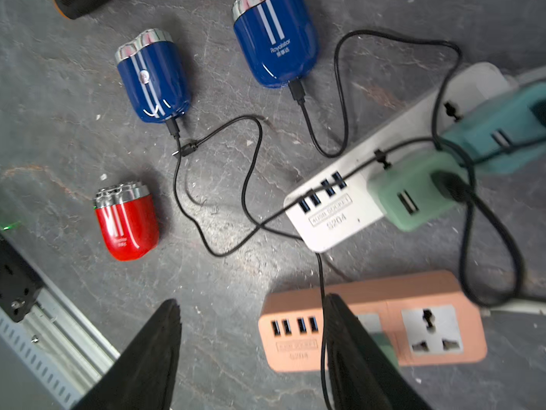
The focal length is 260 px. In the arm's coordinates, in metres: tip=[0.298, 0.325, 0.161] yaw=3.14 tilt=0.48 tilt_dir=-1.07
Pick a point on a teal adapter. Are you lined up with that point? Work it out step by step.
Teal adapter: pixel (501, 131)
Going straight down, the gripper lands at: (289, 227)
Offset right in the picture: about 0.108 m
Offset up in the picture: about 0.069 m
Picture right, in the arm's axes = (cos(yaw), sin(yaw)) = (cos(3.14), sin(3.14)) = (-1.000, 0.002)
Picture up, in the arm's axes = (-sin(yaw), cos(yaw)) = (-0.002, -1.000)
Move = offset right * picture right + offset up * picture up = 0.108 * (-1.000, 0.002) + 0.069 * (-0.002, -1.000) = (-0.108, -0.069) m
Target = tip + move = (0.298, 0.325) + (-0.108, -0.069) = (0.190, 0.256) m
Distance to move = sqrt((-0.108)^2 + (-0.069)^2) = 0.128 m
Lined up (within 0.02 m)? 0.128 >= 0.02, so no
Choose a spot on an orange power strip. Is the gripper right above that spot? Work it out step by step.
Orange power strip: pixel (377, 319)
Going straight down, the gripper lands at: (289, 227)
Offset right in the picture: about 0.069 m
Offset up in the picture: about -0.054 m
Picture right, in the arm's axes = (cos(yaw), sin(yaw)) = (cos(3.14), sin(3.14)) = (-1.000, 0.002)
Picture up, in the arm's axes = (-sin(yaw), cos(yaw)) = (-0.002, -1.000)
Move = offset right * picture right + offset up * picture up = 0.069 * (-1.000, 0.002) + (-0.054) * (-0.002, -1.000) = (-0.069, 0.054) m
Target = tip + move = (0.298, 0.325) + (-0.069, 0.054) = (0.229, 0.379) m
Distance to move = sqrt((-0.069)^2 + 0.054^2) = 0.088 m
Lined up (within 0.02 m)? 0.088 >= 0.02, so no
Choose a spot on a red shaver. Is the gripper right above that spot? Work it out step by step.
Red shaver: pixel (126, 223)
Going straight down, the gripper lands at: (289, 227)
Offset right in the picture: about -0.147 m
Offset up in the picture: about 0.002 m
Picture right, in the arm's axes = (cos(yaw), sin(yaw)) = (cos(3.14), sin(3.14)) = (-1.000, 0.002)
Picture up, in the arm's axes = (-sin(yaw), cos(yaw)) = (-0.002, -1.000)
Move = offset right * picture right + offset up * picture up = -0.147 * (-1.000, 0.002) + 0.002 * (-0.002, -1.000) = (0.147, -0.002) m
Target = tip + move = (0.298, 0.325) + (0.147, -0.002) = (0.445, 0.323) m
Distance to move = sqrt(0.147^2 + (-0.002)^2) = 0.147 m
Lined up (within 0.02 m)? 0.147 >= 0.02, so no
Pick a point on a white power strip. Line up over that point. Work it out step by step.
White power strip: pixel (333, 211)
Going straight down, the gripper lands at: (289, 227)
Offset right in the picture: about 0.036 m
Offset up in the picture: about 0.021 m
Picture right, in the arm's axes = (cos(yaw), sin(yaw)) = (cos(3.14), sin(3.14)) = (-1.000, 0.002)
Picture up, in the arm's axes = (-sin(yaw), cos(yaw)) = (-0.002, -1.000)
Move = offset right * picture right + offset up * picture up = 0.036 * (-1.000, 0.002) + 0.021 * (-0.002, -1.000) = (-0.036, -0.021) m
Target = tip + move = (0.298, 0.325) + (-0.036, -0.021) = (0.262, 0.304) m
Distance to move = sqrt((-0.036)^2 + (-0.021)^2) = 0.042 m
Lined up before the move (within 0.02 m)? 0.042 >= 0.02, so no
